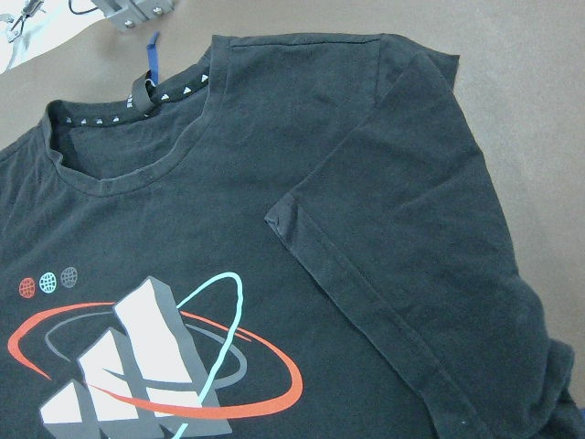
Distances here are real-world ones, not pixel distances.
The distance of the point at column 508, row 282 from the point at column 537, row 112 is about 0.111 m.
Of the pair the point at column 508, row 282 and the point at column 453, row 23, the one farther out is the point at column 453, row 23.
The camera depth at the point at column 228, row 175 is 0.324 m.
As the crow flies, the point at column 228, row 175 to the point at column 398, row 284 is 0.152 m.
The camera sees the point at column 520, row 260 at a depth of 0.239 m.
